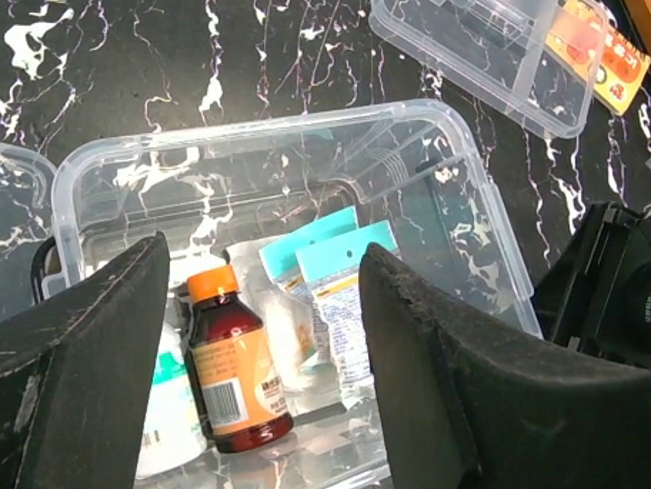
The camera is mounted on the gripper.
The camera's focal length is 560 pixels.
Question: A vertical line starts at the photo's centre and slides sideways. To cross the orange cap at column 216, row 282 before reaching a side edge, which way should it slide, left or right?
Answer: Left.

Question: Seen from the wrist camera, if the gripper carried a box over to the small white bottle at column 172, row 432, which way would the gripper move, left or right?
Answer: Left.

Question: After applying np.flipud to the image, which would appear lower, the small white bottle at column 172, row 432 or the orange cap at column 216, row 282?
Answer: The orange cap.

